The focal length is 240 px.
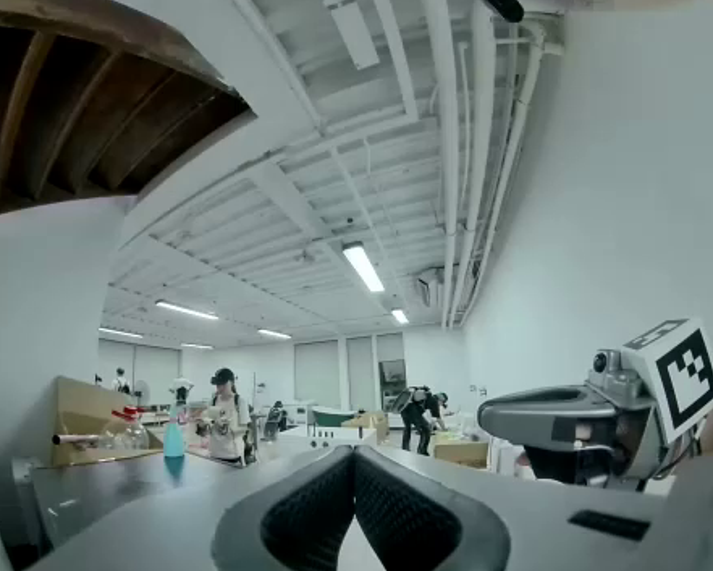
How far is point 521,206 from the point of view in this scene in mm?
1616

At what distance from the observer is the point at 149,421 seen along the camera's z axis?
495.3 centimetres

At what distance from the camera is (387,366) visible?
507.4 centimetres

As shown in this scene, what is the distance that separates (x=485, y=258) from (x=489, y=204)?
2.049ft

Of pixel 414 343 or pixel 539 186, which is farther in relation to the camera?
pixel 414 343

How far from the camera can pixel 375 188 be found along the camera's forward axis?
79.27 inches

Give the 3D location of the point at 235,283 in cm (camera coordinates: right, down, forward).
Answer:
(-185.9, -6.2, 355.1)

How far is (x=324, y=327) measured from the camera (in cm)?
517.7

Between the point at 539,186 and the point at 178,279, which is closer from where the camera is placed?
the point at 539,186

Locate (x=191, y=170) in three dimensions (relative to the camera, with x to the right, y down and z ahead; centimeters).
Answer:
(-103.0, -76.3, 134.7)

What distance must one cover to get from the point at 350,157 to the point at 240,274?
2440 millimetres

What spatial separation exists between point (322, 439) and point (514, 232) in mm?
3614

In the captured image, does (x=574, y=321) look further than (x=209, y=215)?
No

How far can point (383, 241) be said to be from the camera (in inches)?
113.01

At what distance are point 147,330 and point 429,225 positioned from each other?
20.190ft

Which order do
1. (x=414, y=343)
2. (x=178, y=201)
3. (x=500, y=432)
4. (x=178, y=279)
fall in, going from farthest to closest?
(x=414, y=343) > (x=178, y=279) > (x=178, y=201) > (x=500, y=432)

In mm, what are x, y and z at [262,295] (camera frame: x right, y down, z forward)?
(-1603, 140, 4035)

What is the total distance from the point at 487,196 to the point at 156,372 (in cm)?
773.4

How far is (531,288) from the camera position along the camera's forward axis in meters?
1.56

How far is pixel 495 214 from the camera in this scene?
168.7 centimetres

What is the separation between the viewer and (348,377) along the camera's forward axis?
5160 millimetres

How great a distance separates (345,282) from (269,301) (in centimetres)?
151.0

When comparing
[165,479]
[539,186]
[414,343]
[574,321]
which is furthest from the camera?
[414,343]
